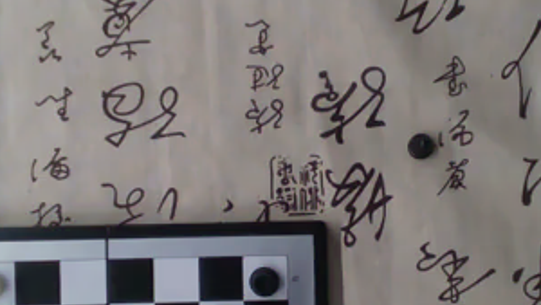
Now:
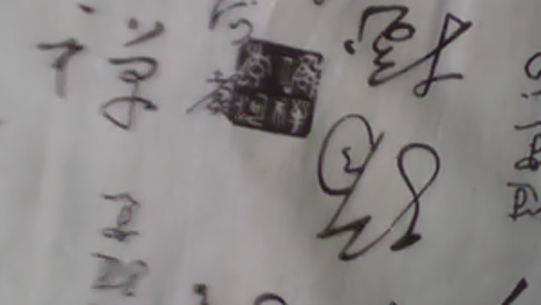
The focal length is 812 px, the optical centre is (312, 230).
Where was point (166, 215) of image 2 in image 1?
[290, 28]
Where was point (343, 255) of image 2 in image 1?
[415, 30]
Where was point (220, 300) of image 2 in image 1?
[338, 79]
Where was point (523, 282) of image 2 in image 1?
[540, 22]
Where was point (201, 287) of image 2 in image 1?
[323, 73]
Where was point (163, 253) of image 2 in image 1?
[293, 56]
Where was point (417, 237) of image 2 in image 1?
[462, 8]
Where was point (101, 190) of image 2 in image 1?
[244, 21]
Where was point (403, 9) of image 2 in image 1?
out of view
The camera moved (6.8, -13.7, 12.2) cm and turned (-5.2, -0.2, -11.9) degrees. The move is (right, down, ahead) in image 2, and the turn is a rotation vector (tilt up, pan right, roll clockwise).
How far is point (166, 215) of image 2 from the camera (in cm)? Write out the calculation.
In image 1: (290, 28)
Lens distortion: small
Corrected for the turn = (290, 28) rotated by (5.2, 0.2, 11.9) degrees = (343, -52)
Disparity in y = -52 − 215 = -267 px
Pixels from centre = -52 − 230 = -282 px
Depth = (focal length × move down − pixels from centre × move ahead) / disparity = (812 × (-13.7) − (-282) × 12.2) / (-267) = (-11124.4 − (-3440.4)) / (-267) = -7684 / (-267) = 28.8 cm
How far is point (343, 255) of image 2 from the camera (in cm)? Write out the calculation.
In image 1: (415, 30)
Lens distortion: small
Corrected for the turn = (415, 30) rotated by (5.2, 0.2, 11.9) degrees = (468, -23)
Disparity in y = -23 − 255 = -278 px
Pixels from centre = -23 − 230 = -253 px
Depth = (focal length × move down − pixels from centre × move ahead) / disparity = (812 × (-13.7) − (-253) × 12.2) / (-278) = (-11124.4 − (-3086.6)) / (-278) = -8037.8 / (-278) = 28.9 cm
